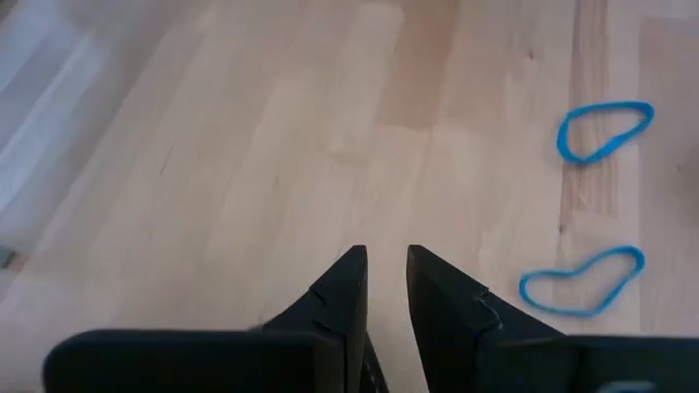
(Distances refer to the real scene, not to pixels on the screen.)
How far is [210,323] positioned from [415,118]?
0.689ft

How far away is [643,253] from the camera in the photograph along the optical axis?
0.711 ft

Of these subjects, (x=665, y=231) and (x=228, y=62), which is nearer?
(x=665, y=231)

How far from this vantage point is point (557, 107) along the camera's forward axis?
26.3 centimetres

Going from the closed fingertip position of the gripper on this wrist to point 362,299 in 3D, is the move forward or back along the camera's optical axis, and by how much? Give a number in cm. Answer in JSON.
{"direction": "back", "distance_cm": 3.2}

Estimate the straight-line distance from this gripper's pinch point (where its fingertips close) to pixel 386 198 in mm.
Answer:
146

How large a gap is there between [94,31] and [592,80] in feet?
1.562

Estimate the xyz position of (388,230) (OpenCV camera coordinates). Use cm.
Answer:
(2.5, 2.1, 24.4)

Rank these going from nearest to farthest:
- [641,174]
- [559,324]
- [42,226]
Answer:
[559,324], [641,174], [42,226]

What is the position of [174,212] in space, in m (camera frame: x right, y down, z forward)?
(-0.139, 0.010, 0.274)

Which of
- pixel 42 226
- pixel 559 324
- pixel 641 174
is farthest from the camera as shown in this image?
pixel 42 226

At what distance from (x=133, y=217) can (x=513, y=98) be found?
31.0 cm

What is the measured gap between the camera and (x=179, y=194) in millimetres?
279

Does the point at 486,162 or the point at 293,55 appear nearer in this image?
the point at 486,162

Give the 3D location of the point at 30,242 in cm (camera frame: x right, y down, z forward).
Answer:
(-25.8, 3.4, 28.1)

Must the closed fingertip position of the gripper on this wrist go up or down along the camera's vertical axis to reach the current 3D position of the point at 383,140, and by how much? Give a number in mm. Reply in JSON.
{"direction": "up", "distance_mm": 65}

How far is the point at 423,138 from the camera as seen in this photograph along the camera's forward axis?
0.879 feet

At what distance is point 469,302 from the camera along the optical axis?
6.9 cm

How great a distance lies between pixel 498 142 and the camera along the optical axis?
0.847 ft

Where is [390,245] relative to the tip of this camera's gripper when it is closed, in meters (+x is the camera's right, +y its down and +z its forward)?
(0.016, 0.011, 0.131)

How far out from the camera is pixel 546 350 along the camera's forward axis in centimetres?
4.1

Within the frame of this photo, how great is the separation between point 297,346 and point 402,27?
0.329 meters

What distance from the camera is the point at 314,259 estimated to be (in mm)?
244

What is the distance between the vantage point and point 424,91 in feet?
0.933

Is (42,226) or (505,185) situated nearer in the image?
(505,185)

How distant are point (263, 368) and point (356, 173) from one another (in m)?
0.232

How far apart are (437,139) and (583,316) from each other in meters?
0.148
